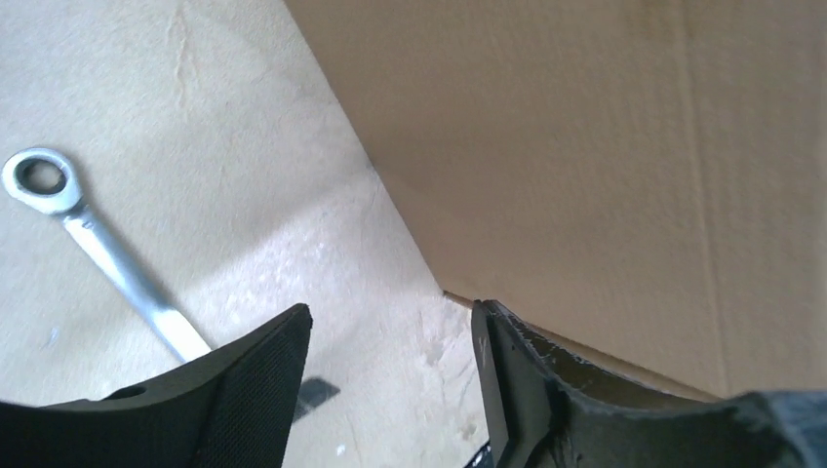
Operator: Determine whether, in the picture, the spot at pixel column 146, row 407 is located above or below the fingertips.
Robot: Below.
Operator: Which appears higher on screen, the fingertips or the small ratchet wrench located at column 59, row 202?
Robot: The small ratchet wrench located at column 59, row 202.
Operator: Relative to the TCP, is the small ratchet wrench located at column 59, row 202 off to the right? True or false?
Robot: False.
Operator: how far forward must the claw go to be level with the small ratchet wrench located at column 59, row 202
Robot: 29 mm.
